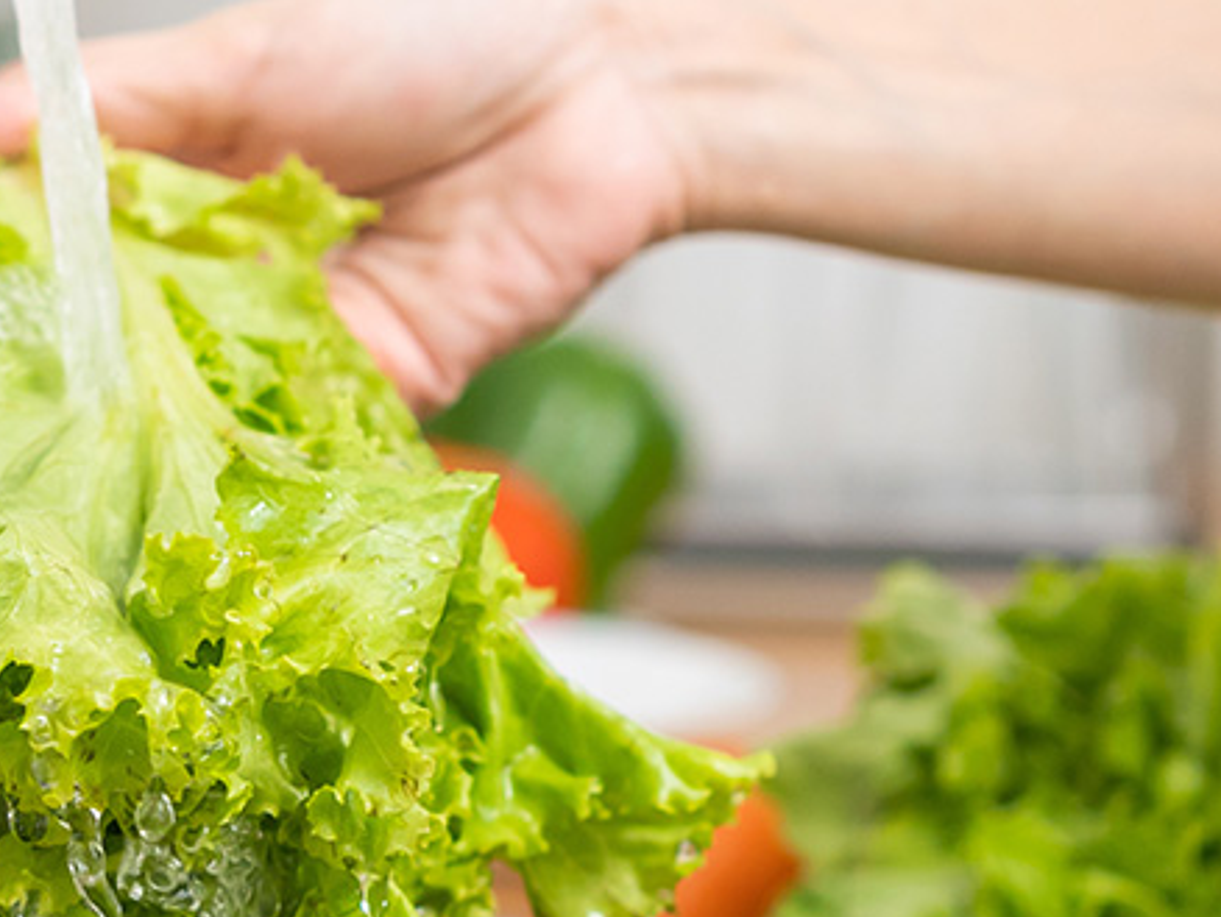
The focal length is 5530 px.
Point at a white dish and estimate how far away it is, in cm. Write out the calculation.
Location: (662, 675)
Edge pixels: (531, 628), (776, 709)
Size in the image = sqrt((776 - 531)**2 + (709 - 628)**2) = 258 px
Actual size ~ 7.4 cm
Distance = focal length * actual size / size in the image = 5530 * 7.4 / 258 = 158.6 cm
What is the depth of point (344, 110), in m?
1.164
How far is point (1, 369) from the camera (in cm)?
91.5
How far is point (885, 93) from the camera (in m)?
1.182
